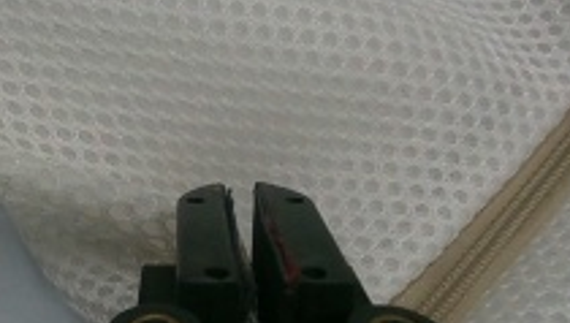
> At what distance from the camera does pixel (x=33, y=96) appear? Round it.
Approx. 15 centimetres.
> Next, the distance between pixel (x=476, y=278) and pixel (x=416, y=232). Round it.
Approx. 2 centimetres.
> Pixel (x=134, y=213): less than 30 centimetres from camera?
Yep.
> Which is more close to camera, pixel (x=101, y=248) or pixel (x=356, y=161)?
Pixel (x=101, y=248).
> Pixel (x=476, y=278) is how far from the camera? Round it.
Approx. 16 centimetres.
